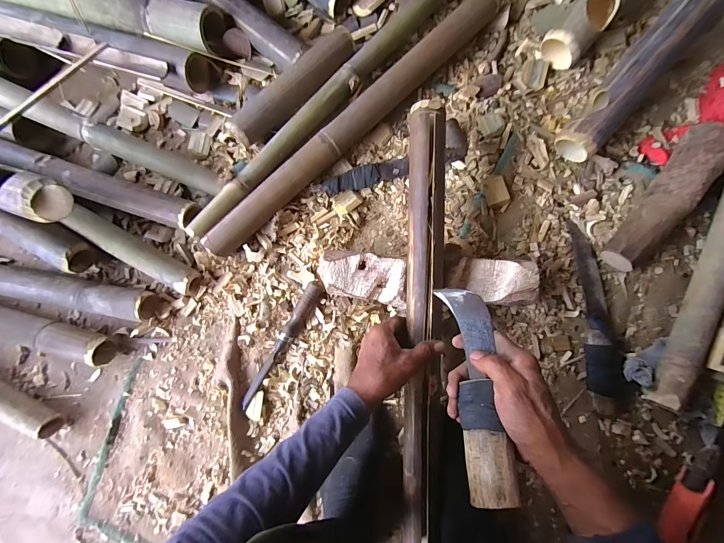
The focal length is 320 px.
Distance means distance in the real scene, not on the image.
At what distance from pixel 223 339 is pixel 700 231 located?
2.649 feet

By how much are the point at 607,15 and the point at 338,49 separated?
17.85 inches

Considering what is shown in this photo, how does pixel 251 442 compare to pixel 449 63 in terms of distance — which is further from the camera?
pixel 449 63

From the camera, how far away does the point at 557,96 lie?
0.57m

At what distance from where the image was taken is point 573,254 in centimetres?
52.7

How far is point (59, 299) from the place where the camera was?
0.55m

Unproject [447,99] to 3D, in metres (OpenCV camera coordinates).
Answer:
(0.156, -0.313, 0.579)

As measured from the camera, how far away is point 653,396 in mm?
459

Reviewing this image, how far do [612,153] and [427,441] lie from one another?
561mm

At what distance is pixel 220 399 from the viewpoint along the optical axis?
54.6 cm

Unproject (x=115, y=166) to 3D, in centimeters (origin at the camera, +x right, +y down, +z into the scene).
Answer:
(-48.9, -20.8, 63.2)

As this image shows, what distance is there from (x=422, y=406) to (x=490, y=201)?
352mm

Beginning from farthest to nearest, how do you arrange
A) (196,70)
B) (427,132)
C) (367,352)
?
(196,70) → (427,132) → (367,352)

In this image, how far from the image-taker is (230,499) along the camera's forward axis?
307mm

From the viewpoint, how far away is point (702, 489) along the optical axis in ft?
1.28

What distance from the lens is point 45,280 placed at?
567mm

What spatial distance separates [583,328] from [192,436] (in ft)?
2.21

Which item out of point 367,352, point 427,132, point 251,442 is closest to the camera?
point 367,352

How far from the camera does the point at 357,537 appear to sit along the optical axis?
0.45 meters

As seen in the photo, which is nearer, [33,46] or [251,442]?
[251,442]

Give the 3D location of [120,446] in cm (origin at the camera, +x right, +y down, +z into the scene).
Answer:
(-41.9, 30.4, 55.1)

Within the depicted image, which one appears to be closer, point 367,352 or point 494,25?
point 367,352

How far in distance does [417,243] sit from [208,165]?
44.6 centimetres
